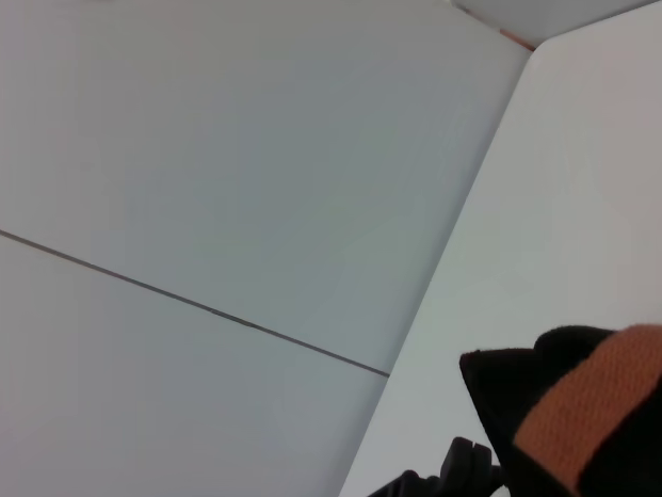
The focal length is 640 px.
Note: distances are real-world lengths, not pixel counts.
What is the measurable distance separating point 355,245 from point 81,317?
0.890 ft

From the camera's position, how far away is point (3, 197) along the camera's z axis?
575 millimetres

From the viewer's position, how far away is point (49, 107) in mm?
576

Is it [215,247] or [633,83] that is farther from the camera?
[215,247]

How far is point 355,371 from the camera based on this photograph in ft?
2.228

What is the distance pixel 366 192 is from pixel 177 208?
18.8 cm

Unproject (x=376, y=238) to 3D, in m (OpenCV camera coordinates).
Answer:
(0.048, -0.011, 0.668)

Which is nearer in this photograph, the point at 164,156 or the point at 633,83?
the point at 633,83

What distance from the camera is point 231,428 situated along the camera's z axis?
654 millimetres

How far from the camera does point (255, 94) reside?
620 mm

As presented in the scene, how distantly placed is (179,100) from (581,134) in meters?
0.357

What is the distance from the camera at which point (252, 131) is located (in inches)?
24.55

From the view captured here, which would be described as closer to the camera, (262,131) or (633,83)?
(633,83)

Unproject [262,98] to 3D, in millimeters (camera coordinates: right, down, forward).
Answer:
(-66, -144, 623)

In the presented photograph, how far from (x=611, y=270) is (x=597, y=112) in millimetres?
157

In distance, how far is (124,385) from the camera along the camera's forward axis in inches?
24.50

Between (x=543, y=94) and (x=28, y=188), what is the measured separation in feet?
1.591

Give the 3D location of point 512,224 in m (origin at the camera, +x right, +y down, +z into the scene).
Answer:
(0.163, -0.022, 0.581)

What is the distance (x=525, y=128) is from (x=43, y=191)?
1.485ft

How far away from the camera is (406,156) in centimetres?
66.7

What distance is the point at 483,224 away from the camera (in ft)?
2.062
